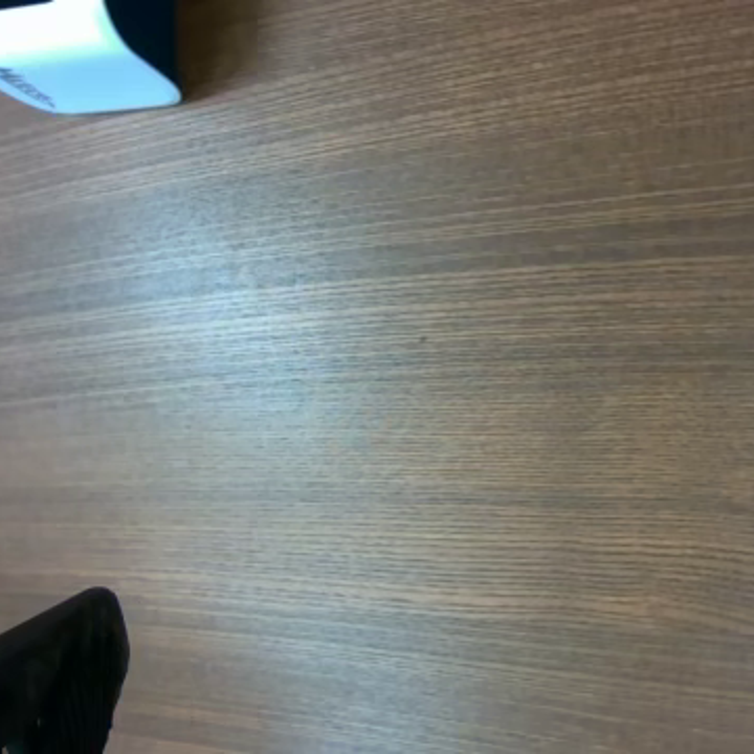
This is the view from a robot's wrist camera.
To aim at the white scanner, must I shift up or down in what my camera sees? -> Up.
